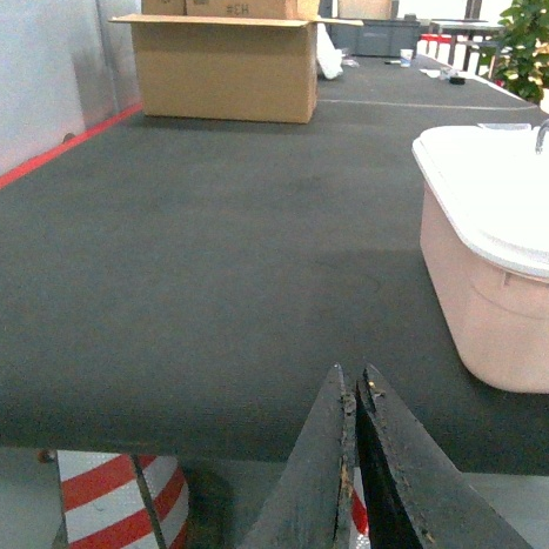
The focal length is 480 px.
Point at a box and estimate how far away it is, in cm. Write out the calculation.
Location: (266, 5)
Edges: (186, 2), (296, 2)
Size in the image = 296 − 186 = 110 px
Physical size ≈ 28.0 cm
Distance from the camera = focal length × physical size ÷ size in the image = 480 × 28.0 ÷ 110 = 122.2 cm
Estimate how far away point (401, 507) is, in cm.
6.3
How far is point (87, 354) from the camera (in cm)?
45.5
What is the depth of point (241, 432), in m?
0.414
